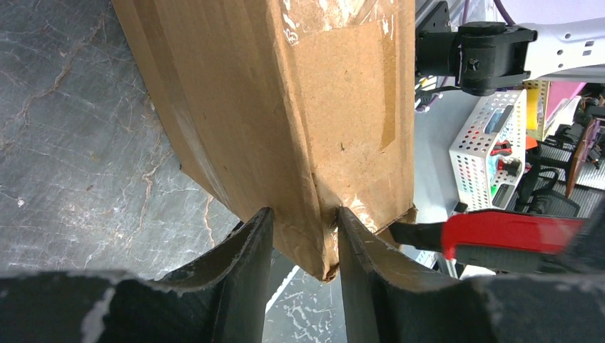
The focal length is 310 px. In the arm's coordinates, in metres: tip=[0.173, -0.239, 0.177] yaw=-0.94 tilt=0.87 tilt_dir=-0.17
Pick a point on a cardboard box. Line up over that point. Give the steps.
Cardboard box: pixel (278, 78)
Where the gripper would land: (303, 211)
Offset right in the image ≈ -0.023 m
Offset up in the image ≈ 0.062 m
Image right, in the arm's axes = (cos(yaw), sin(yaw)) = (cos(-0.94), sin(-0.94)) = (0.590, -0.808)
Image up, in the arm's axes = (-sin(yaw), cos(yaw)) = (0.808, 0.590)
Move = offset right × image right + offset up × image up = -0.023 × (0.590, -0.808) + 0.062 × (0.808, 0.590) = (0.037, 0.055) m
New position = tip + move = (0.173, -0.239) + (0.037, 0.055) = (0.210, -0.184) m
Distance to move = √(0.037² + 0.055²) = 0.066 m
Lined up before the move (within 0.02 m)? 0.066 ≥ 0.02, so no
